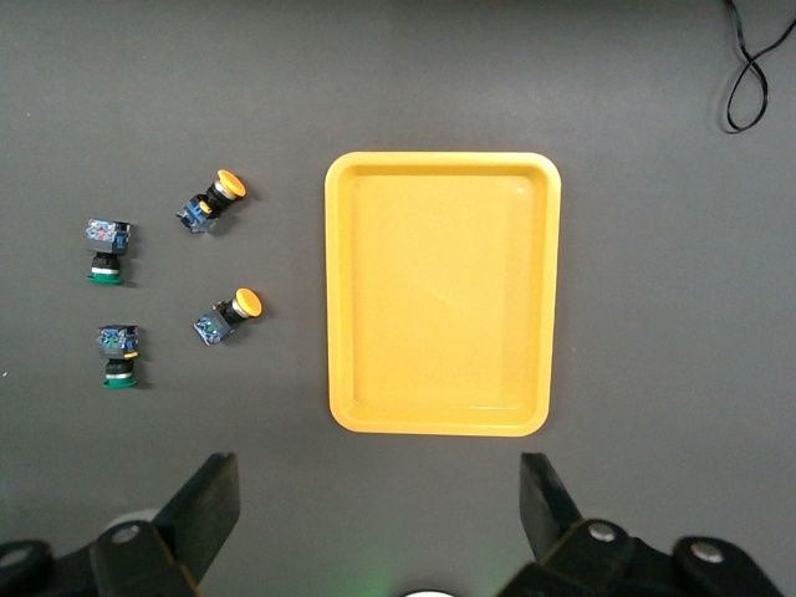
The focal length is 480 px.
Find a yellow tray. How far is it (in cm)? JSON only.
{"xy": [443, 239], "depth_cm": 57.7}
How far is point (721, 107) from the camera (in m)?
0.535
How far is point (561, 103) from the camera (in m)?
0.545
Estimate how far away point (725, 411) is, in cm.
59.1
